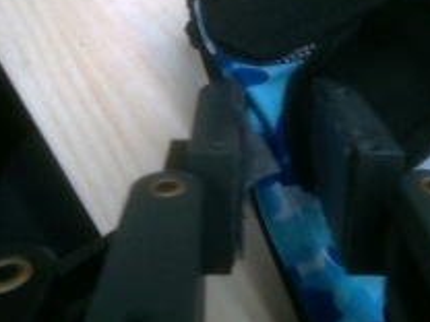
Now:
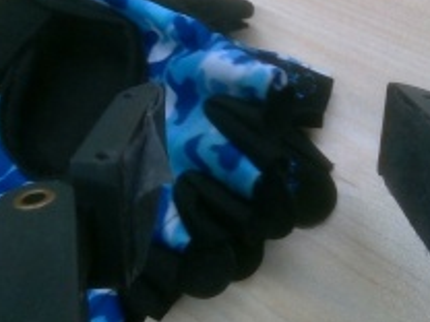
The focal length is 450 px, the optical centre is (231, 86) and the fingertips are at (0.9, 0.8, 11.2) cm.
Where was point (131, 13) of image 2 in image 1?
out of view
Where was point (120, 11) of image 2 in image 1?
out of view
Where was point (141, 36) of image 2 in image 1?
out of view
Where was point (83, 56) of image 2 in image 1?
[396, 44]
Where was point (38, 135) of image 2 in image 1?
[313, 126]
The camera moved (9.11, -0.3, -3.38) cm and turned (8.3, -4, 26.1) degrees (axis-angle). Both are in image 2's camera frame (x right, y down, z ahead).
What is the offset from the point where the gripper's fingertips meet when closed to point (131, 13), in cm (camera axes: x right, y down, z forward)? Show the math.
Same point in image 1: out of view, so can't triangulate
Depth by eye ≈ 13.7 cm
Right of the camera = (x - centre x) * depth / focal length = (131 - 231) * 13.7 / 450 = -3.0 cm
Down from the camera = (y - centre y) * depth / focal length = (13 - 86) * 13.7 / 450 = -2.2 cm
From the fingertips = (right, down, depth) - fingertips = (-3.0, -2.2, 13.7) - (0.9, 0.8, 11.2) = (-3.9, -3.0, 2.5) cm
Would the fingertips close on that exact spot? no
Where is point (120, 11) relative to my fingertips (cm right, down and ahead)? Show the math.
Same point in image 1: out of view, so can't triangulate
Depth by eye ≈ 13.8 cm
Right of the camera = (x - centre x) * depth / focal length = (120 - 231) * 13.8 / 450 = -3.4 cm
Down from the camera = (y - centre y) * depth / focal length = (11 - 86) * 13.8 / 450 = -2.3 cm
From the fingertips = (right, down, depth) - fingertips = (-3.4, -2.3, 13.8) - (0.9, 0.8, 11.2) = (-4.3, -3.1, 2.6) cm
Would the fingertips close on that exact spot? no
